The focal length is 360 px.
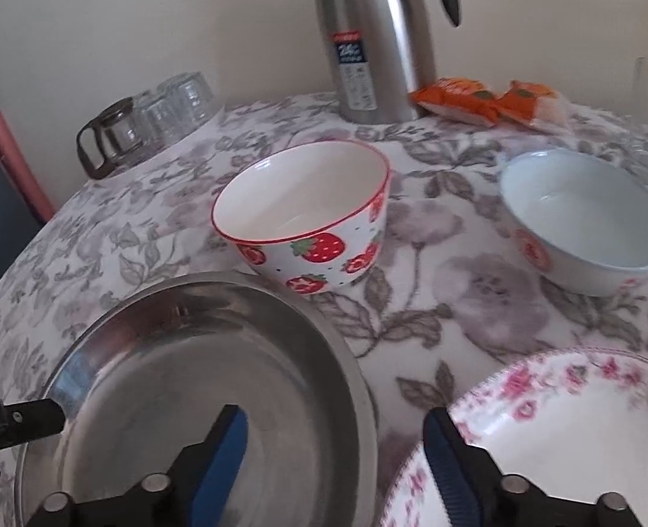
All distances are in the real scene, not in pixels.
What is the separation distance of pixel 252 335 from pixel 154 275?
137 millimetres

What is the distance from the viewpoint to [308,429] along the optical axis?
0.165 m

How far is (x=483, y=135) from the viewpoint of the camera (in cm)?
33.0

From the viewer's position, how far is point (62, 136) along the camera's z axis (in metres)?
0.884

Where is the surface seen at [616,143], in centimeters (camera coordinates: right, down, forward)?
(31.5, -14.7, 28.6)

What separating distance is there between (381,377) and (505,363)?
0.066 m

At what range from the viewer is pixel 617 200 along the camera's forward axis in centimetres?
17.7

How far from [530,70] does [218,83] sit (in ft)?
1.738

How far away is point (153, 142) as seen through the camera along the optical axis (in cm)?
51.6

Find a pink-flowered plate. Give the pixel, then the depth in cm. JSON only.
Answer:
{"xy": [579, 484], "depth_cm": 10.6}

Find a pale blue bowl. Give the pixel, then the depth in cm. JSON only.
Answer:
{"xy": [585, 224], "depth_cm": 19.1}

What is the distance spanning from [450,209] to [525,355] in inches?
5.11

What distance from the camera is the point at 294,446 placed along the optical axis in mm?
160

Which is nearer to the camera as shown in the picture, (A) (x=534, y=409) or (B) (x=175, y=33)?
(A) (x=534, y=409)

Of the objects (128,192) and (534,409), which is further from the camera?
(128,192)

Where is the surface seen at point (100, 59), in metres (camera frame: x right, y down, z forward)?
(-0.520, -0.506, 0.642)

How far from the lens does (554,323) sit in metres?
0.171

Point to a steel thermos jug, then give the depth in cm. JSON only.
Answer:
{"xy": [372, 17], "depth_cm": 31.8}

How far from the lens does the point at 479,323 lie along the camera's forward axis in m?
0.184

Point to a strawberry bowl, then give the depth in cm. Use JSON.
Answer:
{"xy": [307, 218], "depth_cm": 28.7}

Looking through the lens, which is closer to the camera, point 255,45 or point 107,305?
point 107,305
